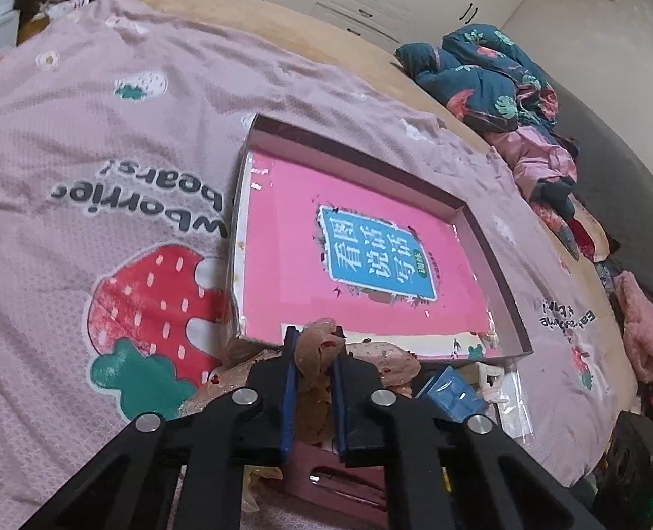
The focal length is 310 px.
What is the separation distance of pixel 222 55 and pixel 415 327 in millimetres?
459

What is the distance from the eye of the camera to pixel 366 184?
1.148 ft

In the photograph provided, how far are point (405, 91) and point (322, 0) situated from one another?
1778 millimetres

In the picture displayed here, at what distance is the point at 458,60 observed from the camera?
3.540 feet

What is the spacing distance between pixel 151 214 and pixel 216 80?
0.776 ft

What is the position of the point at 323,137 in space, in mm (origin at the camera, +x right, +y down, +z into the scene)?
(-2, -130, 301)

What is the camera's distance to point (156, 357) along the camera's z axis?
143 millimetres

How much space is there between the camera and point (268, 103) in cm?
34.0

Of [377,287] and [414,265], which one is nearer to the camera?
[377,287]

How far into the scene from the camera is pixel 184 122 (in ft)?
0.813

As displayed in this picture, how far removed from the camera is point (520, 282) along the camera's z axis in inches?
16.21

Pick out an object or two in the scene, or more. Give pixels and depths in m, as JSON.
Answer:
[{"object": "pink strawberry-print blanket", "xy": [60, 193], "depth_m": 0.156}, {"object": "beige spotted fabric scrunchie", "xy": [313, 350], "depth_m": 0.108}]

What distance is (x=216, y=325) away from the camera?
0.176 m

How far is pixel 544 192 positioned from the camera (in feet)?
2.623

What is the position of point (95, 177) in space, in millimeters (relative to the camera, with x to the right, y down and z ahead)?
(-169, -64, 176)

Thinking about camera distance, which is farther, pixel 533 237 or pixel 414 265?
pixel 533 237

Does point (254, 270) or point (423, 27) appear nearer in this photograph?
point (254, 270)

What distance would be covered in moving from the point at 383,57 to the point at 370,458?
5.043ft
